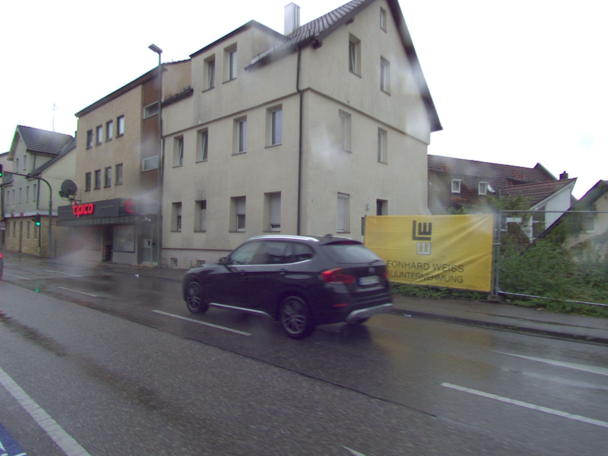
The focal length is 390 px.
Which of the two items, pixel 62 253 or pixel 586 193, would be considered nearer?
pixel 586 193

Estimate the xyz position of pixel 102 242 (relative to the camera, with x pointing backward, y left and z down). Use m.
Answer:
(-22.91, 12.07, 0.86)

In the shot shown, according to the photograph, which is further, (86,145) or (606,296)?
(86,145)

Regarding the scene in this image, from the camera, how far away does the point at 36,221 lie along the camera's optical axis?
2744 cm

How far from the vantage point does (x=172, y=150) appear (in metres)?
17.9

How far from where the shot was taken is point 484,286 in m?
9.01

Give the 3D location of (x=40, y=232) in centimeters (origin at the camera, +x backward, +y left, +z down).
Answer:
(-3015, 2083, 37)

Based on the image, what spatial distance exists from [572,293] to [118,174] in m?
21.9

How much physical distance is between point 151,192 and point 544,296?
1714 centimetres

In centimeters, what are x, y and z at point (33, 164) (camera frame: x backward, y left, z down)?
(-3250, 2304, -526)

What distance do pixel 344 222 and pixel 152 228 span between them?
1045 centimetres

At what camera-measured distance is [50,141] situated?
34.7m

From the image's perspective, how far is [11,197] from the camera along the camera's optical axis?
36.2 m

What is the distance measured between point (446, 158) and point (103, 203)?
27.3 m

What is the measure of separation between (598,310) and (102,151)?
24630 millimetres

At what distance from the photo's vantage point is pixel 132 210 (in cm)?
1975

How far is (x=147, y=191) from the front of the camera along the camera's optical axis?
778 inches

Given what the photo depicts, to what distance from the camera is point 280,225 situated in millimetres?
12995

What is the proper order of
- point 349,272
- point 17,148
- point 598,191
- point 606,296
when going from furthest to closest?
point 17,148 > point 598,191 > point 606,296 > point 349,272

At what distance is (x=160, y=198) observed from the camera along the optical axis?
17.7 m

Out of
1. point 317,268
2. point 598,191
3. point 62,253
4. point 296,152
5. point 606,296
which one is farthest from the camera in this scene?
point 62,253

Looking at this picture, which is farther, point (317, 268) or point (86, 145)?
point (86, 145)

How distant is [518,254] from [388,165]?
8126mm
